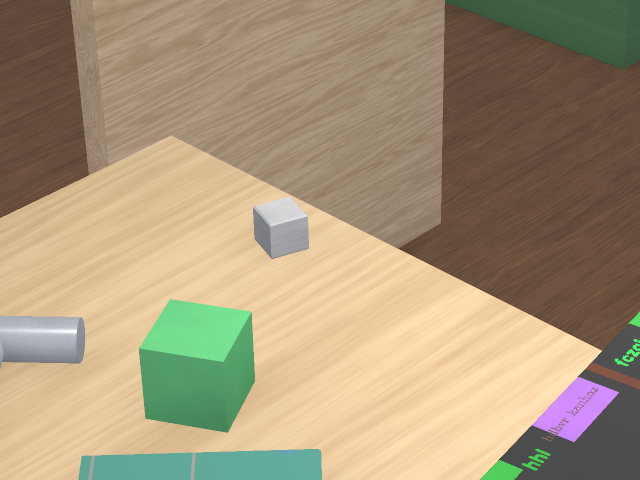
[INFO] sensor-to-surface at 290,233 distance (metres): 1.11
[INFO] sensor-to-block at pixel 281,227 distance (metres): 1.11
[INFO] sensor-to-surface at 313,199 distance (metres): 2.35
